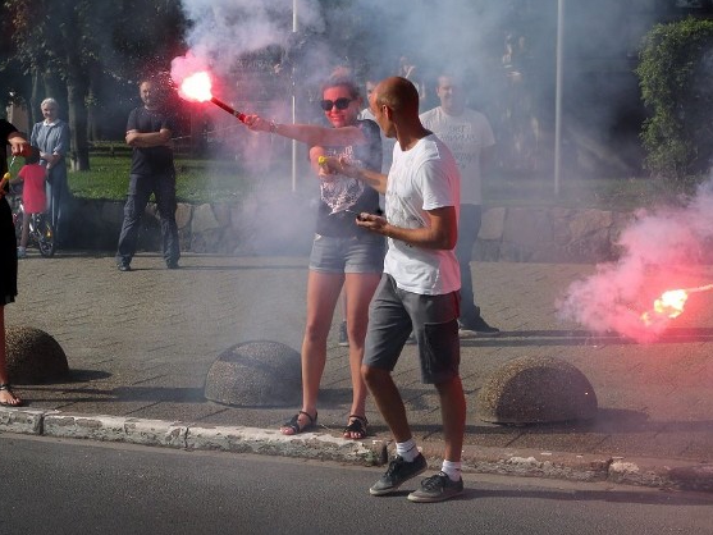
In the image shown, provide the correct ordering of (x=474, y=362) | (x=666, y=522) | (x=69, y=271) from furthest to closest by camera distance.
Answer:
(x=69, y=271), (x=474, y=362), (x=666, y=522)

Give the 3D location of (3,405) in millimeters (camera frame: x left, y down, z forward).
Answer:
(1954, 761, 7730)

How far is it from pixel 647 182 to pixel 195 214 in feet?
17.5

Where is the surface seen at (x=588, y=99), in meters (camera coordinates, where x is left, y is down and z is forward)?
(-3.56, -2.59, 21.04)

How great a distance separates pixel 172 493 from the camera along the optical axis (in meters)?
6.15

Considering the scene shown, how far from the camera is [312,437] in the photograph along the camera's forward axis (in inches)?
270

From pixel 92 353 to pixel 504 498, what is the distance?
4128mm

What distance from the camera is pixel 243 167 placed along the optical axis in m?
19.0

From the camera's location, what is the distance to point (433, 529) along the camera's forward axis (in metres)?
5.58

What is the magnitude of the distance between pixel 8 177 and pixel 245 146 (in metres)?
12.0

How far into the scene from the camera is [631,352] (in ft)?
29.8

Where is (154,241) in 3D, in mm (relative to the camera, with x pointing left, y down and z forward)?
(2283, -297, 15683)

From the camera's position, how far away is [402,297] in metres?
5.92

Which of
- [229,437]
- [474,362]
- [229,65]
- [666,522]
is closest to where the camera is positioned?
[666,522]

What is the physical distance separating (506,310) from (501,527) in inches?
220

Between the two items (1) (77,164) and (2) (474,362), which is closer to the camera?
(2) (474,362)

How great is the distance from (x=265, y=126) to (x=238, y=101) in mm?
4297

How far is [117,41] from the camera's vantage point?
819 inches

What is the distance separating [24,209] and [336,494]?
29.3 feet

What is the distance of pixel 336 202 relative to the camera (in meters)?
6.86

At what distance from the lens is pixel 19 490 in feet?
20.3

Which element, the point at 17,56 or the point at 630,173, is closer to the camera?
the point at 630,173
